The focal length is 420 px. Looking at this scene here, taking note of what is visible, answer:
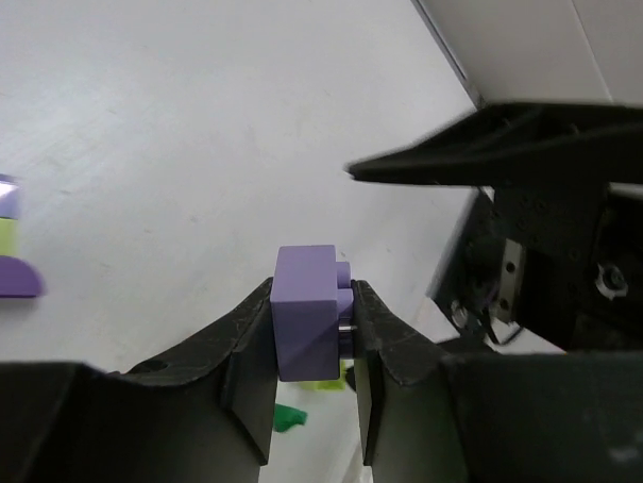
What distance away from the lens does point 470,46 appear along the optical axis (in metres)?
0.629

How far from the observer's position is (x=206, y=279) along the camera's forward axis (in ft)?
1.003

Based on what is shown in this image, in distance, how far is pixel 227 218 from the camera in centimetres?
32.4

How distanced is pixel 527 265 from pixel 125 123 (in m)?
0.266

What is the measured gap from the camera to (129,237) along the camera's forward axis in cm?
27.6

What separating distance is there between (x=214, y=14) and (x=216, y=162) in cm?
13.0

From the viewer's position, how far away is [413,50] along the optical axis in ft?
1.739

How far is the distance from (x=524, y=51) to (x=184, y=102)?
522mm

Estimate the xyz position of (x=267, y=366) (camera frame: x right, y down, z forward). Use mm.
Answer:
(-14, 32, 108)

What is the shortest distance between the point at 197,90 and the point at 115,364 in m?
0.206

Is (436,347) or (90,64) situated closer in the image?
(436,347)

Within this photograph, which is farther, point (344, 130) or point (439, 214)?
point (439, 214)

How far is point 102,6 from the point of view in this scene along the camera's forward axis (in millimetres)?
290

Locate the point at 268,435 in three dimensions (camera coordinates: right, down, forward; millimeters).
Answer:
(-14, 51, 110)

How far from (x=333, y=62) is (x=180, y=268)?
26.9 centimetres

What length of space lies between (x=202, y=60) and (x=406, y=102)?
0.850 ft

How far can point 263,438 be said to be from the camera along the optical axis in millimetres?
101

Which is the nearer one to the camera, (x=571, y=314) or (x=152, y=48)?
(x=571, y=314)

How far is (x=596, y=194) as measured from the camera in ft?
0.484

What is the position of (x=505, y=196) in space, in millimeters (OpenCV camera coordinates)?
(83, -20, 185)

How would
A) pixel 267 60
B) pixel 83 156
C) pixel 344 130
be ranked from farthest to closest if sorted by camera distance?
pixel 344 130
pixel 267 60
pixel 83 156

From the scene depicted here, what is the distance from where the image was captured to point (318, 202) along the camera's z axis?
0.385 m

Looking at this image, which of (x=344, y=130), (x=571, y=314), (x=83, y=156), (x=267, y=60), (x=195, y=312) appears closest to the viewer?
(x=571, y=314)
